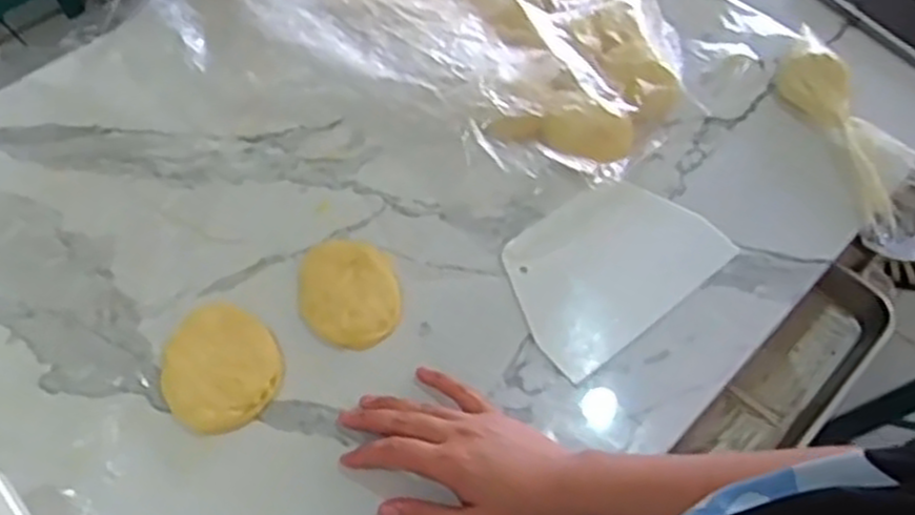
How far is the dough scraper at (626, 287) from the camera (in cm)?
65.2
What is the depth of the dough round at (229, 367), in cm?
57.7
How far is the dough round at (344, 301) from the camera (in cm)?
61.4
